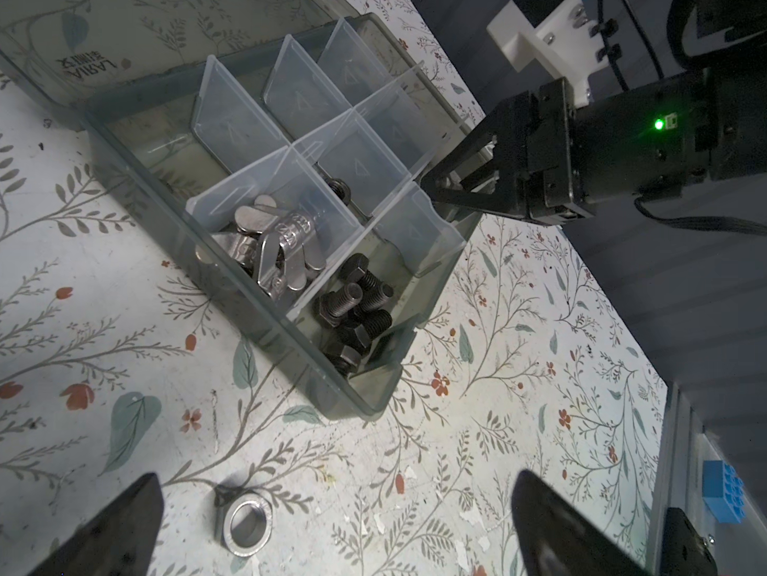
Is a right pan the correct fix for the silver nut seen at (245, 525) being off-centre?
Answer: no
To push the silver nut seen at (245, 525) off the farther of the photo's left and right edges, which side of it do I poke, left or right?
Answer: left
